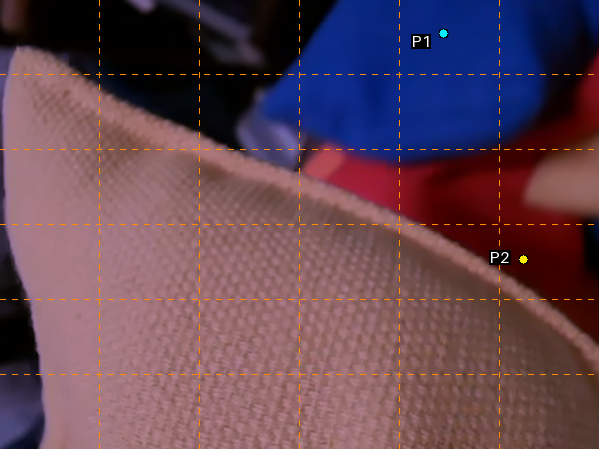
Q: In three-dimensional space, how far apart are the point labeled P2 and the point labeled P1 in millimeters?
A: 68
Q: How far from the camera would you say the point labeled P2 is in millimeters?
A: 166
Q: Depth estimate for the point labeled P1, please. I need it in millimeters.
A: 145
